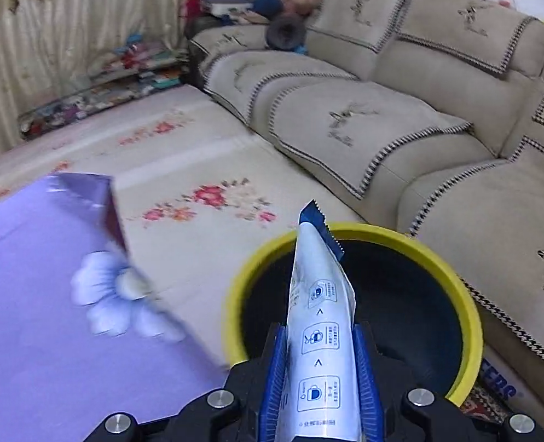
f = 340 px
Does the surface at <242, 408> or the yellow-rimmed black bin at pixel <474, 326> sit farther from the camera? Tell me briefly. The yellow-rimmed black bin at pixel <474, 326> lies farther out.
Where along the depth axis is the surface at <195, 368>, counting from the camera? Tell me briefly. About 20.3 centimetres from the camera.
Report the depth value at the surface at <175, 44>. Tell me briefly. Somewhere near 238.2 centimetres.
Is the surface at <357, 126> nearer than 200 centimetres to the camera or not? Yes.
